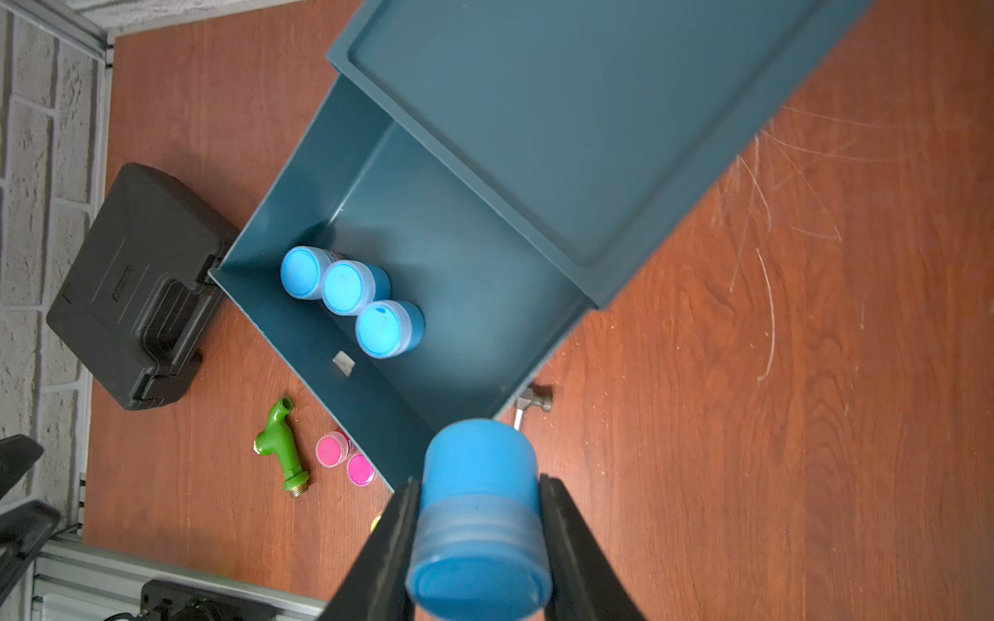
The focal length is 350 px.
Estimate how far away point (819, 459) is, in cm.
31.2
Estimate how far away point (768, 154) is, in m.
0.328
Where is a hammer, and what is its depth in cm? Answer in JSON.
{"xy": [536, 399], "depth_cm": 35.2}
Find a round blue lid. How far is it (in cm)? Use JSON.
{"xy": [343, 281], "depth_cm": 22.2}
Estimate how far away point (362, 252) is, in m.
0.256
